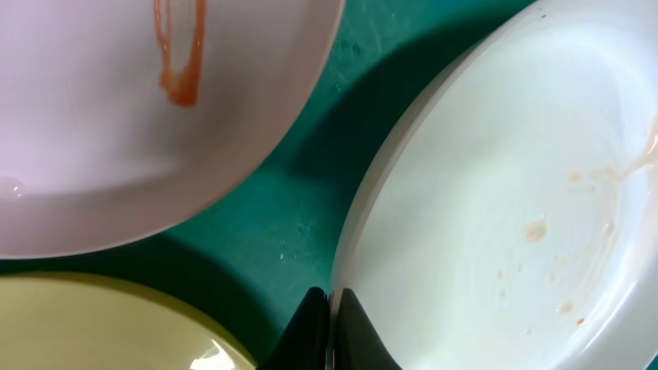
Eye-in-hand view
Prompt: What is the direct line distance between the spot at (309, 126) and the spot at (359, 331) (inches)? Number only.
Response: 3.0

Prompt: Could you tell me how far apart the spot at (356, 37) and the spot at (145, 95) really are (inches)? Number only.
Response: 2.9

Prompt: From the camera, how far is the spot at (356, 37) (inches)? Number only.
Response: 4.5

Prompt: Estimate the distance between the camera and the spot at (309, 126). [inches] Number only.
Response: 4.8

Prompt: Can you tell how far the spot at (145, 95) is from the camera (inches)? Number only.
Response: 4.2

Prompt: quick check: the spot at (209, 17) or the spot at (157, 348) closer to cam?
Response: spot at (209, 17)

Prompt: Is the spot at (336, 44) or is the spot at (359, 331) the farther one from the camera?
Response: spot at (336, 44)

